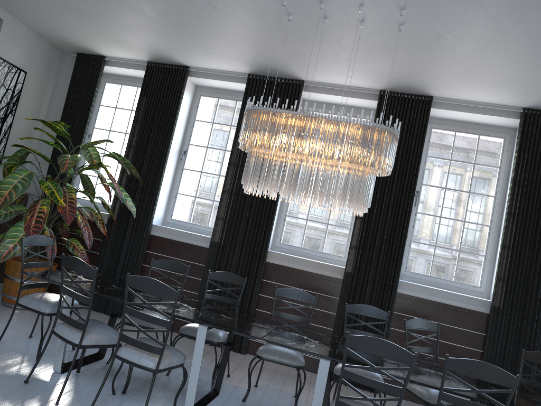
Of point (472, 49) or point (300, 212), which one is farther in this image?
point (300, 212)

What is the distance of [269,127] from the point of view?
12.0 ft

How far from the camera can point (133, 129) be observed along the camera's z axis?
241 inches

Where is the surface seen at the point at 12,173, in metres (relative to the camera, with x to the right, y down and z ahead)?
(-2.76, -0.12, 5.01)

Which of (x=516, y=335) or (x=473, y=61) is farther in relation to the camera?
(x=516, y=335)

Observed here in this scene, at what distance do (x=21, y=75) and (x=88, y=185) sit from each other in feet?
5.37

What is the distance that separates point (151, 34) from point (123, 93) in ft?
5.77

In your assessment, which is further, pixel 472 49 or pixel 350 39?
pixel 350 39

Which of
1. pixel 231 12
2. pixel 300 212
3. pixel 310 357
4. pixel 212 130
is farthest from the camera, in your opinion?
pixel 212 130

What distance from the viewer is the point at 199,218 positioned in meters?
6.21

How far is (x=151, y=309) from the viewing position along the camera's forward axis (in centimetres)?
339

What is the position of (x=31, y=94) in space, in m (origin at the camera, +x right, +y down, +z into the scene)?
(-3.19, -1.20, 6.25)

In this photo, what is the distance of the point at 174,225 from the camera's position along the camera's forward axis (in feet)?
20.5

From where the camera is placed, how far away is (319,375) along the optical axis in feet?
10.2

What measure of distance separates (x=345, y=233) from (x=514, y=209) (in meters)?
1.87

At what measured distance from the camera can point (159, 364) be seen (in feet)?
10.0

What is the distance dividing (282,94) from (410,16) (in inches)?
88.5

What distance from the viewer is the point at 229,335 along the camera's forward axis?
4001 millimetres

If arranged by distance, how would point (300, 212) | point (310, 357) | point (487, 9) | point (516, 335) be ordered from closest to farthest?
point (487, 9), point (516, 335), point (310, 357), point (300, 212)

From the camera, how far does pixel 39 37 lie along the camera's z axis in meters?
6.19

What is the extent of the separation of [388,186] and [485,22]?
2148 millimetres

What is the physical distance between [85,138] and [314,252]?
3.45 metres

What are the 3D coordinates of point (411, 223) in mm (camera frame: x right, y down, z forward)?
(1663, 468, 5529)
